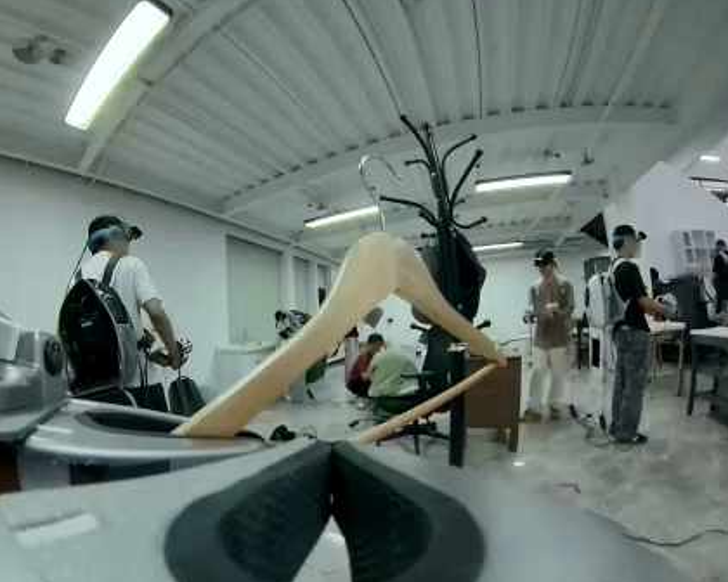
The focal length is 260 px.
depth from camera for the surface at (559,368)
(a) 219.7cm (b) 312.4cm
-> a
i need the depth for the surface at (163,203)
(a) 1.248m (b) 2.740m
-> b
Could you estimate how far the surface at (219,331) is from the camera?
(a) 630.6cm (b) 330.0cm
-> b
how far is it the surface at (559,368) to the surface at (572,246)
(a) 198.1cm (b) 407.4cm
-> b
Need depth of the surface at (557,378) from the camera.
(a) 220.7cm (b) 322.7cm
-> a
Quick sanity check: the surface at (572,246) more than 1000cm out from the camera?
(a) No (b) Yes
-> a
